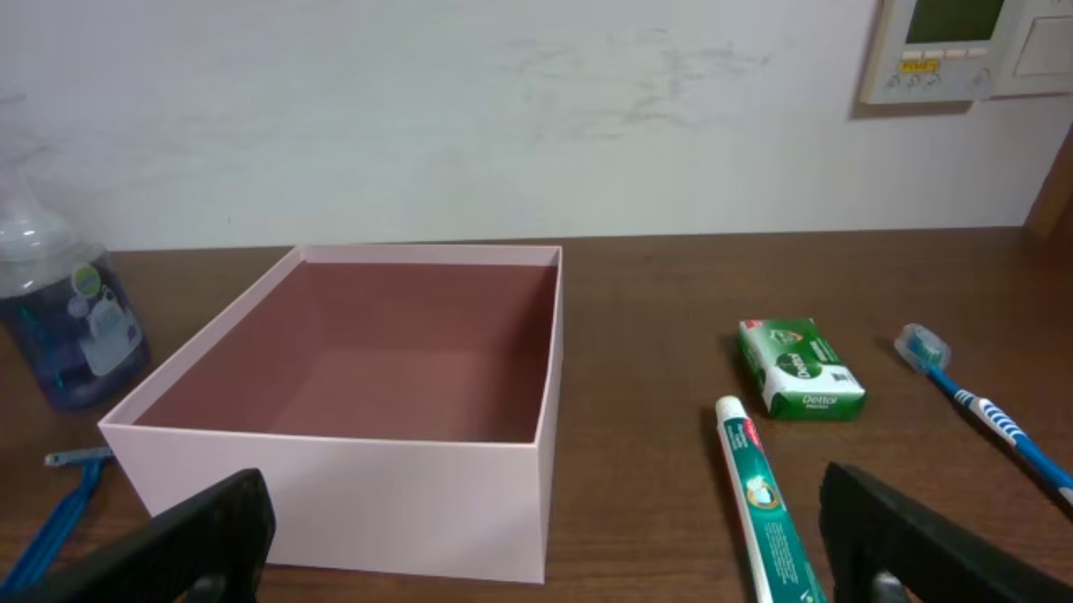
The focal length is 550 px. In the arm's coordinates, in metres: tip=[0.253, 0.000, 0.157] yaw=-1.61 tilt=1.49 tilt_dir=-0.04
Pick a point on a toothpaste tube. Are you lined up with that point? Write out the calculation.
Toothpaste tube: pixel (783, 577)
Going straight down, the gripper lands: below the image
Offset right in the image ≈ 0.110 m
Offset up in the image ≈ 0.085 m
Image right, in the arm's axes = (cos(yaw), sin(yaw)) = (cos(-1.61), sin(-1.61)) = (-0.039, -0.999)
Image up, in the arm's axes = (-sin(yaw), cos(yaw)) = (0.999, -0.039)
Move = offset right * image right + offset up * image up = 0.110 * (-0.039, -0.999) + 0.085 * (0.999, -0.039) = (0.081, -0.113) m
New position = tip + move = (0.253, 0.000) + (0.081, -0.113) = (0.334, -0.113) m
Distance to move = sqrt(0.081^2 + (-0.113)^2) = 0.139 m
Lined up (within 0.02 m)? 0.139 >= 0.02, so no
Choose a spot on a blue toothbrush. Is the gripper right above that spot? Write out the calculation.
Blue toothbrush: pixel (922, 349)
Going straight down, the gripper lands: below the image
Offset right in the image ≈ 0.278 m
Offset up in the image ≈ 0.258 m
Image right, in the arm's axes = (cos(yaw), sin(yaw)) = (cos(-1.61), sin(-1.61)) = (-0.039, -0.999)
Image up, in the arm's axes = (-sin(yaw), cos(yaw)) = (0.999, -0.039)
Move = offset right * image right + offset up * image up = 0.278 * (-0.039, -0.999) + 0.258 * (0.999, -0.039) = (0.247, -0.288) m
New position = tip + move = (0.253, 0.000) + (0.247, -0.288) = (0.500, -0.288) m
Distance to move = sqrt(0.247^2 + (-0.288)^2) = 0.379 m
Lined up (within 0.02 m)? 0.379 >= 0.02, so no
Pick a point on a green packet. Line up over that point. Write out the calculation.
Green packet: pixel (810, 387)
Going straight down, the gripper lands: below the image
Offset right in the image ≈ 0.171 m
Offset up in the image ≈ 0.205 m
Image right, in the arm's axes = (cos(yaw), sin(yaw)) = (cos(-1.61), sin(-1.61)) = (-0.039, -0.999)
Image up, in the arm's axes = (-sin(yaw), cos(yaw)) = (0.999, -0.039)
Move = offset right * image right + offset up * image up = 0.171 * (-0.039, -0.999) + 0.205 * (0.999, -0.039) = (0.198, -0.179) m
New position = tip + move = (0.253, 0.000) + (0.198, -0.179) = (0.451, -0.179) m
Distance to move = sqrt(0.198^2 + (-0.179)^2) = 0.267 m
Lined up before the move (within 0.02 m)? 0.267 >= 0.02, so no
